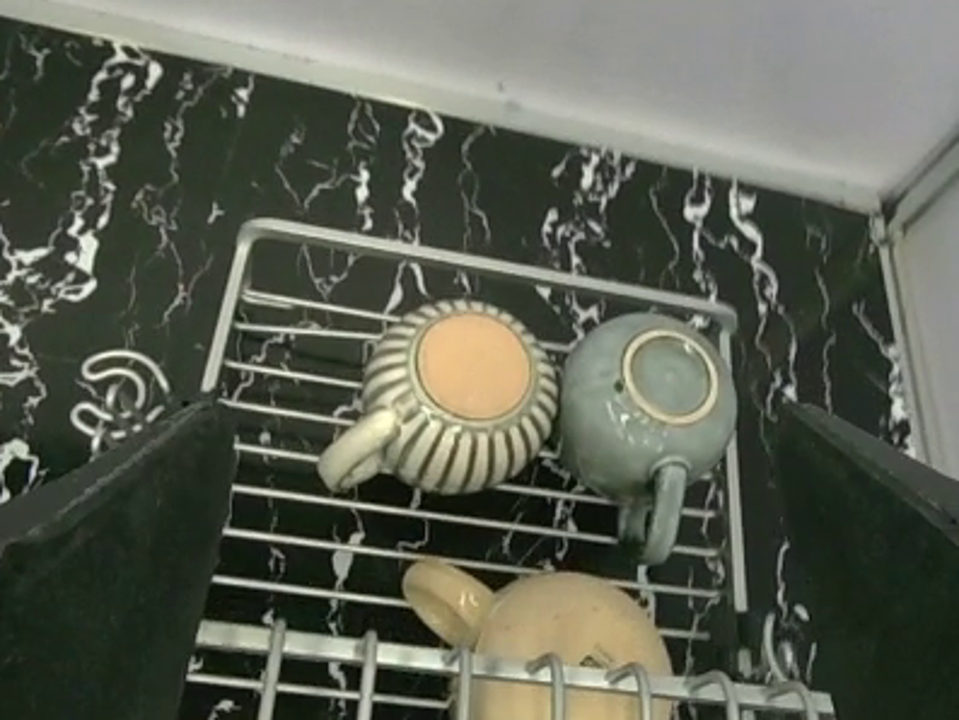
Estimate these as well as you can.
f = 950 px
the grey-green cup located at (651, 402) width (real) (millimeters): 87
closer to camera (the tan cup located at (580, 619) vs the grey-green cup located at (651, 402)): tan cup
